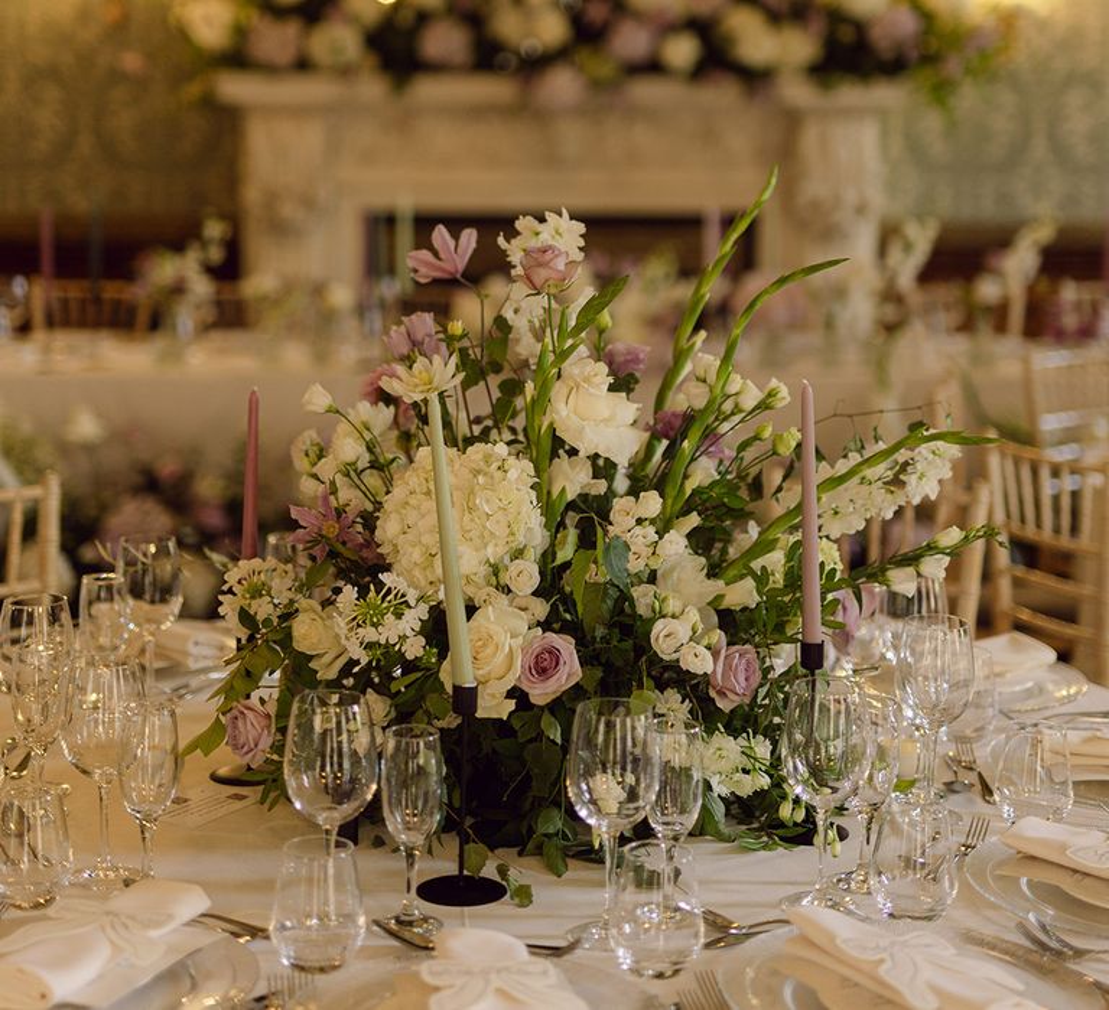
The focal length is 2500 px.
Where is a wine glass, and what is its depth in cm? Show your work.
Location: (610, 782)
Opposite edges: (598, 947), (615, 699)
Size in the image = sqrt((615 - 598)^2 + (947 - 699)^2) = 249 px
Physical size: about 20.4 cm
Depth = focal length * physical size / size in the image = 2500 * 20.4 / 249 = 204.8 cm
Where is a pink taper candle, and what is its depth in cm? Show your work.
Location: (810, 527)
Opposite edges: (805, 383), (810, 642)
Size in the image = sqrt((810 - 805)^2 + (642 - 383)^2) = 259 px
Physical size: about 22.8 cm
Depth = focal length * physical size / size in the image = 2500 * 22.8 / 259 = 220.1 cm
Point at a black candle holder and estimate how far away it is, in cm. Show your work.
Location: (462, 880)
Opposite edges: (459, 906), (465, 684)
Size in the image = sqrt((465 - 459)^2 + (906 - 684)^2) = 222 px
Physical size: about 19.2 cm
Depth = focal length * physical size / size in the image = 2500 * 19.2 / 222 = 216.2 cm
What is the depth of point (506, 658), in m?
2.162
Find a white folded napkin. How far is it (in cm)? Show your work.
Location: (197, 642)
Opposite edges: (158, 644), (234, 642)
Size in the image = sqrt((234 - 158)^2 + (644 - 642)^2) = 76 px
Physical size: about 8.9 cm
Depth = focal length * physical size / size in the image = 2500 * 8.9 / 76 = 292.8 cm
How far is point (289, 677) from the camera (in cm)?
228.0
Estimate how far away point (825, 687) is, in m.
2.101
